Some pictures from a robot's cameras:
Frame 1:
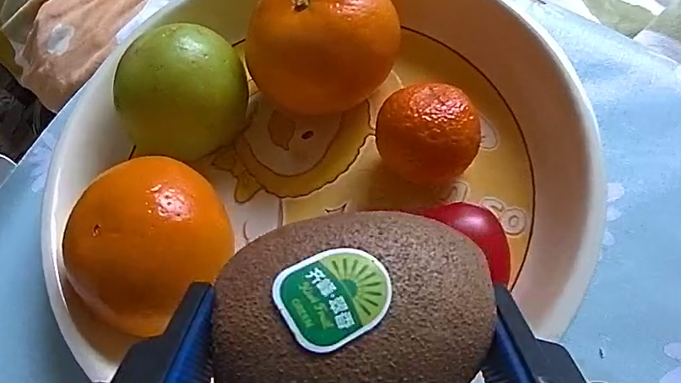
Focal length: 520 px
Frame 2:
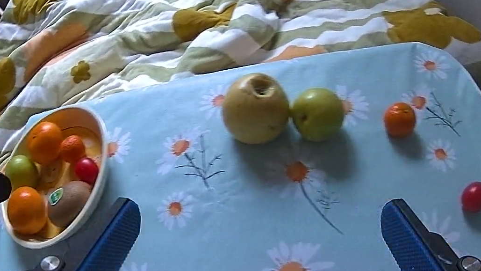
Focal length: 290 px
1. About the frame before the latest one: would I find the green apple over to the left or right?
left
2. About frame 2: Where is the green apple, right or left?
right
